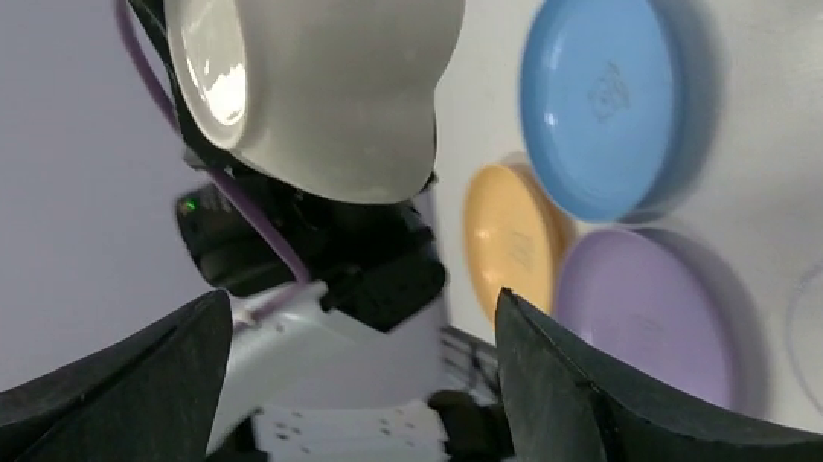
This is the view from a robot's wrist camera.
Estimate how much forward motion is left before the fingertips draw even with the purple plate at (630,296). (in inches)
7.6 inches
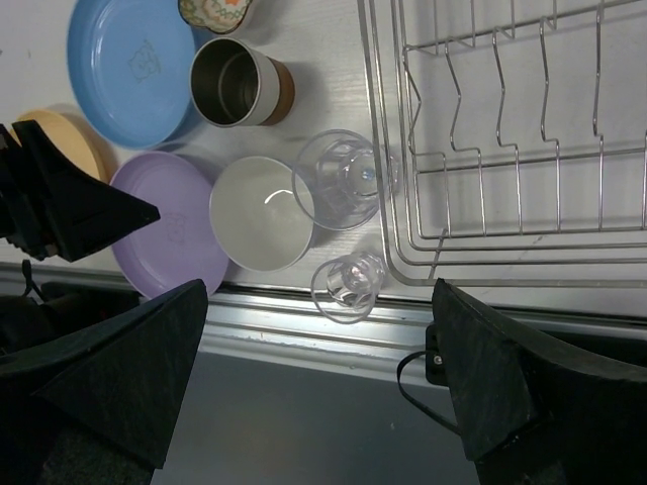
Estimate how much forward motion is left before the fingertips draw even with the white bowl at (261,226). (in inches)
9.0 inches
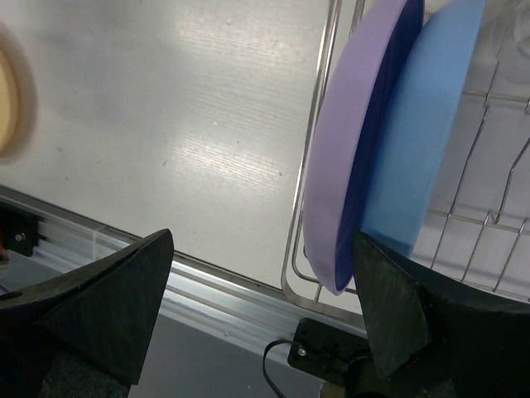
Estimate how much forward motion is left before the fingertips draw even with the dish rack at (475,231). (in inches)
3.9 inches
